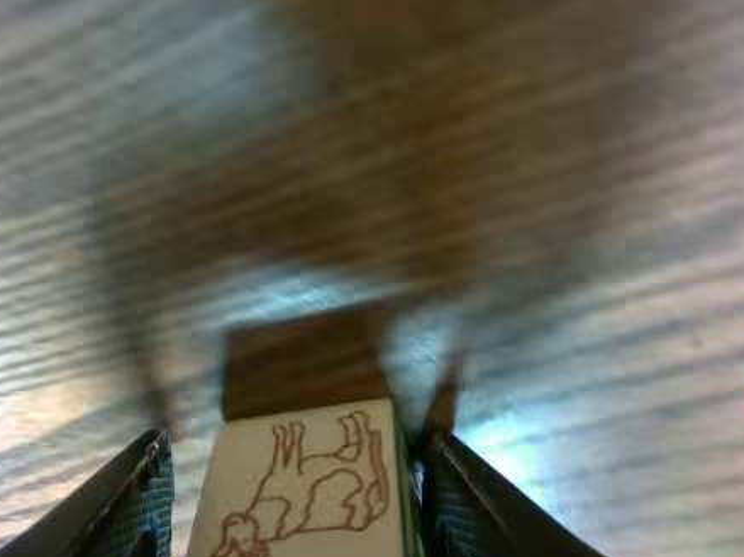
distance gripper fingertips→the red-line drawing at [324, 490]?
1.7cm.
